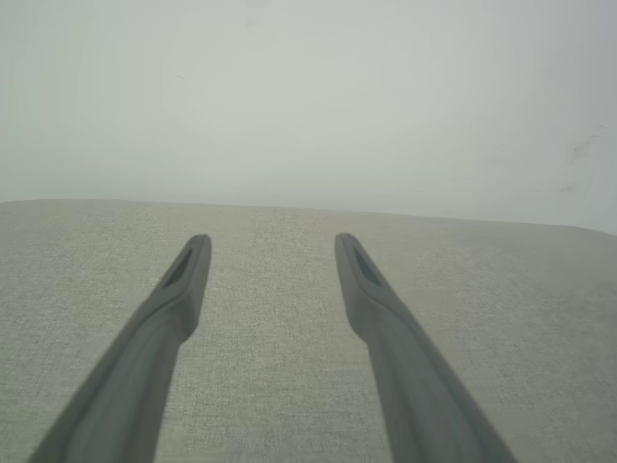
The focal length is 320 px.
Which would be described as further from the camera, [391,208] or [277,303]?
[391,208]

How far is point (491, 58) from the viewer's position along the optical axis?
578 millimetres

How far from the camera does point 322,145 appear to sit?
0.62 meters

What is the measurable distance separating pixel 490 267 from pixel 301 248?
229mm

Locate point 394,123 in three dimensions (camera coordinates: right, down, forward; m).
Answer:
(0.165, -0.208, 0.615)

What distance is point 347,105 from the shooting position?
0.58m

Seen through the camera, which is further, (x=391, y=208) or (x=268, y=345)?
(x=391, y=208)

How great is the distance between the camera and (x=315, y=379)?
0.23 meters

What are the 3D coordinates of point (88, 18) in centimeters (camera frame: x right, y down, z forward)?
(-34.9, -34.0, 45.4)

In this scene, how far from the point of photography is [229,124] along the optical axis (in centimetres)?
57.0

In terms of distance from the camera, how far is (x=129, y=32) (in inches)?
18.64

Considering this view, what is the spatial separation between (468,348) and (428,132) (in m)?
0.47

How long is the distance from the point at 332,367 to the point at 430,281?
0.545 ft

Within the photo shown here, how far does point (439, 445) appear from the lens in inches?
2.12

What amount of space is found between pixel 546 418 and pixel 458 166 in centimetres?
54.1

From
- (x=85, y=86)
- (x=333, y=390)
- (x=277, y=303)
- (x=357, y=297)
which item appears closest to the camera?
(x=357, y=297)

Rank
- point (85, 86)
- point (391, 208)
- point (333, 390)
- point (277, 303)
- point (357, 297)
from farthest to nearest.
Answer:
point (391, 208), point (85, 86), point (277, 303), point (333, 390), point (357, 297)

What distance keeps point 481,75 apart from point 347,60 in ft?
0.84

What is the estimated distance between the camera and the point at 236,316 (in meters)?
0.27

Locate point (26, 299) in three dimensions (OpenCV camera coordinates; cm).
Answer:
(-24.3, 5.9, 25.2)

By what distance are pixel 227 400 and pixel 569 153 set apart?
2.752 feet

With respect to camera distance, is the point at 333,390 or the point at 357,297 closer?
the point at 357,297

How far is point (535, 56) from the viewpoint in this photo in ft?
1.93
